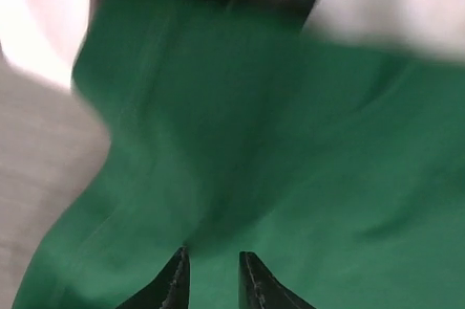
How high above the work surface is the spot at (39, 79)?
~0.0 inches
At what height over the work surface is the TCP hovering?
~1.7 inches
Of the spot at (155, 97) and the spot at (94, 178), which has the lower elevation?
the spot at (94, 178)
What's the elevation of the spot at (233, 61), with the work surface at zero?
~0.8 inches
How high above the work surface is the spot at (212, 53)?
~0.8 inches
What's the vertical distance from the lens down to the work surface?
~6.2 inches
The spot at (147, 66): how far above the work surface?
~1.1 inches
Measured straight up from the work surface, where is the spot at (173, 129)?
~0.8 inches
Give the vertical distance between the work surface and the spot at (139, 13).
~1.1 inches
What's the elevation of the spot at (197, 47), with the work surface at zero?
~0.9 inches
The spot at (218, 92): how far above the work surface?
~0.8 inches
